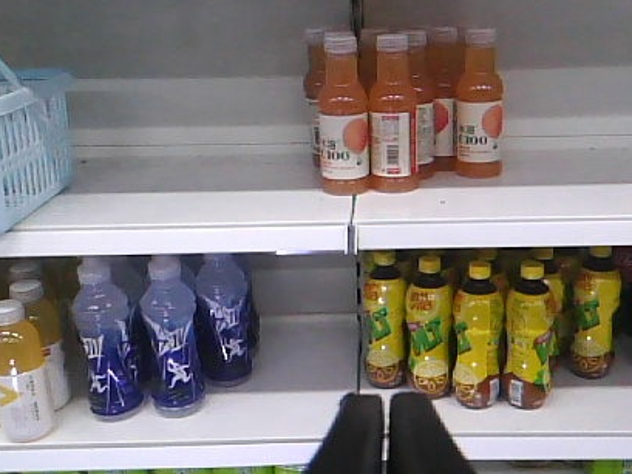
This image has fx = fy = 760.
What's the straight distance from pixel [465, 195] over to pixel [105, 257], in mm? ~475 mm
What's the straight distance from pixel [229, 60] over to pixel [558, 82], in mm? ~502 mm
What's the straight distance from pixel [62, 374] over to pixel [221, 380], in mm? ~214 mm
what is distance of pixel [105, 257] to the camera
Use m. It's 1.028 m away.
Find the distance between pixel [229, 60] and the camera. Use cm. I'd estimate 118.4 cm.
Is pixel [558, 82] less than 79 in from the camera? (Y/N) Y
